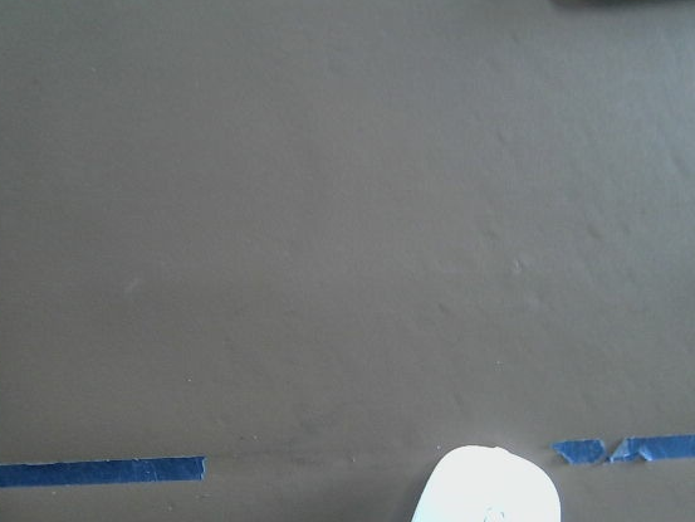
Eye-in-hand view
- What depth does the camera see the point at (527,195) at? Report lengths in cm. No need to be exact. Reply in plain English.
- Estimated at 24 cm.
- More than 50 cm between the camera and the point at (440,183)?
- no
- What distance separates the point at (689,3) from the camera? Report lengths in cm. No need to be exact. Reply in plain English.
- Somewhere near 23 cm.
- Between the point at (440,183) and the point at (436,405), what's the distance? Report lengths in cm. No need to be exact. Reply in plain English.
- approx 9 cm
- If I'm looking through this camera, how far away is the point at (333,297)? Report lengths in cm. No need to be exact. Reply in plain English.
- Around 24 cm.
